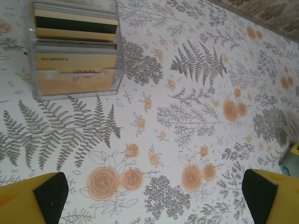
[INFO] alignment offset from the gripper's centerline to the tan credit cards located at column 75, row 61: Left: 86 mm, up: 35 mm.
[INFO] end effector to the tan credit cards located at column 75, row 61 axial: 135 mm.
